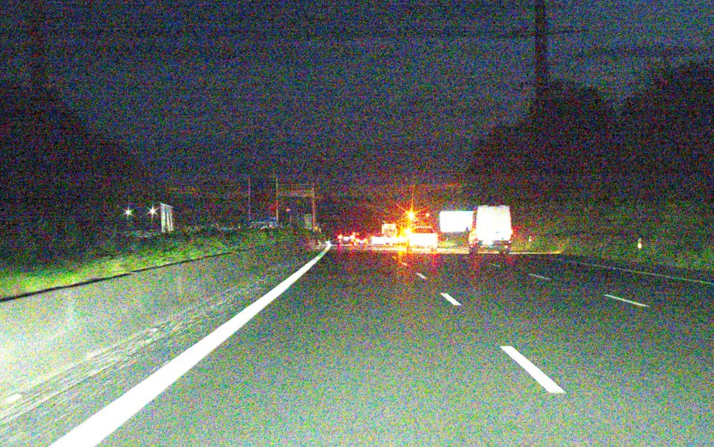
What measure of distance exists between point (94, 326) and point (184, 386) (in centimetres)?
387

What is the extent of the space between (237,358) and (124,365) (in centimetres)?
155

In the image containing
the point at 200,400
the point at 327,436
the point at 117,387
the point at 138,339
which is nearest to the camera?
the point at 327,436

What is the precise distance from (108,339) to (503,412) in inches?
293

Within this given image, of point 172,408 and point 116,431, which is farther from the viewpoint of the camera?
point 172,408

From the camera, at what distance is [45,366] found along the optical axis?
17.5m

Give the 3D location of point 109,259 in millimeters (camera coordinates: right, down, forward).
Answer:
(-3184, 465, 24253)

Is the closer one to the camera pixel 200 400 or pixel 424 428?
pixel 424 428

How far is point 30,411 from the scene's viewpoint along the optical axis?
590 inches

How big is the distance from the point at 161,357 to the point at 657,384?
5.82m

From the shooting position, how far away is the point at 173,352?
2163 cm

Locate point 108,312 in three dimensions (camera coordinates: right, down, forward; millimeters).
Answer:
(-2907, 1033, 22049)

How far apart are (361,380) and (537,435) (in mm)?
4837

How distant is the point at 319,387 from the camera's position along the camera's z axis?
17.3 metres

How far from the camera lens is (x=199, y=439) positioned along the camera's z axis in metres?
13.1

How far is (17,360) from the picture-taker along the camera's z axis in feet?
54.3

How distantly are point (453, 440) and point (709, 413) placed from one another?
9.17ft

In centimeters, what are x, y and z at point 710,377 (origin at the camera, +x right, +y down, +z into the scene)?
(347, 150, 1833)

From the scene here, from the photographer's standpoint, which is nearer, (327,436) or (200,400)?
(327,436)

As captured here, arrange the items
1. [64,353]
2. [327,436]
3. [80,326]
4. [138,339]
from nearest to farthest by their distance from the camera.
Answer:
1. [327,436]
2. [64,353]
3. [80,326]
4. [138,339]

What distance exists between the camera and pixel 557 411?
15.3m

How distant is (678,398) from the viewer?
53.0 feet

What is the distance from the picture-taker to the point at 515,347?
22.6 meters
